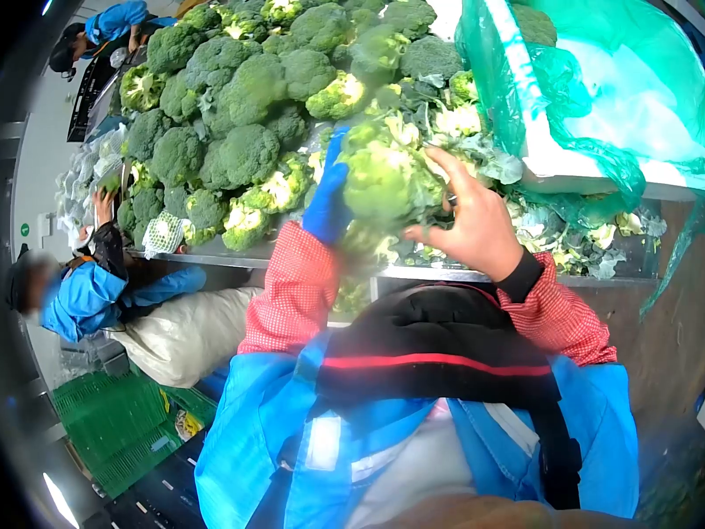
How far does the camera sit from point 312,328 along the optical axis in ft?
1.225

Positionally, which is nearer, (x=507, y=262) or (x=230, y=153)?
(x=507, y=262)

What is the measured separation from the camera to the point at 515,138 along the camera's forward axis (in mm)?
259

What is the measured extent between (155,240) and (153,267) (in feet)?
1.178

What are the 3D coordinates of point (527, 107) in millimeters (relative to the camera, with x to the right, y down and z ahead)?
(190, -175, 215)

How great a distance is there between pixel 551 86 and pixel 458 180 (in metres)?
0.192

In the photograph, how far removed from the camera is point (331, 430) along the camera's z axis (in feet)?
0.561

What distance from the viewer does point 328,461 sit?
0.493ft

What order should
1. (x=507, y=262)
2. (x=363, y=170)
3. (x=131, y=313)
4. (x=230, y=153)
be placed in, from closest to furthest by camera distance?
(x=507, y=262), (x=363, y=170), (x=230, y=153), (x=131, y=313)

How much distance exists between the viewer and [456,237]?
0.843 feet

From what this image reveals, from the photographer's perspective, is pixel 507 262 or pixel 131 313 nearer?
pixel 507 262

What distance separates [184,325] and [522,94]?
52.51 inches

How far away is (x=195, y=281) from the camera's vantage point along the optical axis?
1120 millimetres

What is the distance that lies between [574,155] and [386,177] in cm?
21.8

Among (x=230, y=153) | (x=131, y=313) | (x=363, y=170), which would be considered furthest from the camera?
(x=131, y=313)

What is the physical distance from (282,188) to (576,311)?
1.695ft

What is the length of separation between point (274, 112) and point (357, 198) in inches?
11.92

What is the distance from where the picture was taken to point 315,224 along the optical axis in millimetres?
343

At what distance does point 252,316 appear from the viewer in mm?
366

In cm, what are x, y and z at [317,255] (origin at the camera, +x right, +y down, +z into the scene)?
(-4.4, -1.2, 34.4)

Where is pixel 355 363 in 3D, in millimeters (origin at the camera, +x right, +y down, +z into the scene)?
(2, 91, 239)

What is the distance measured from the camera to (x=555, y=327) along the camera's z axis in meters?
0.223
